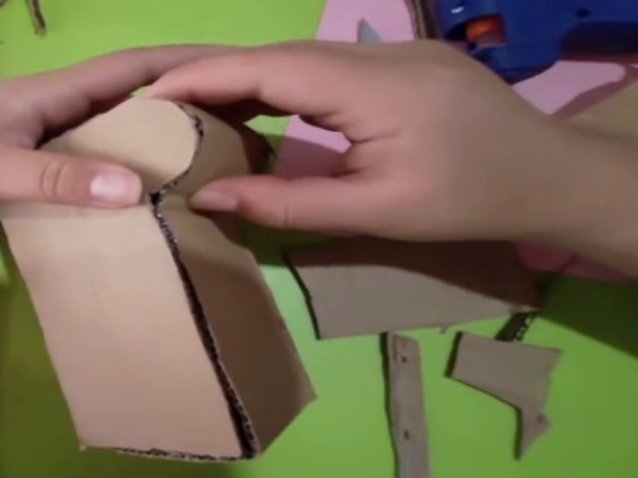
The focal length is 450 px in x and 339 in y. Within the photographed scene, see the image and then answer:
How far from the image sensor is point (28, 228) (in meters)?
0.138

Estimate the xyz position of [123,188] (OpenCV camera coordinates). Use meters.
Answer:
(-0.048, -0.019, 0.118)

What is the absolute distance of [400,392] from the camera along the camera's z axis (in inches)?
9.04

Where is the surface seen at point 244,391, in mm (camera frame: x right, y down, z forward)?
(-18, 56, 133)

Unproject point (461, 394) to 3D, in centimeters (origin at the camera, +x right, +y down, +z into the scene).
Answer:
(5.2, 8.6, 24.0)

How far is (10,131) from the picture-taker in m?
0.122

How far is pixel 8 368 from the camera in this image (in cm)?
17.2

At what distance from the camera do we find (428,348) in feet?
0.783

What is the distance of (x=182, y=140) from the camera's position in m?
0.122

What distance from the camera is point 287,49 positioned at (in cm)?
12.7

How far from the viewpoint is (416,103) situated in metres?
0.134

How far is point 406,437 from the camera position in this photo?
0.745ft
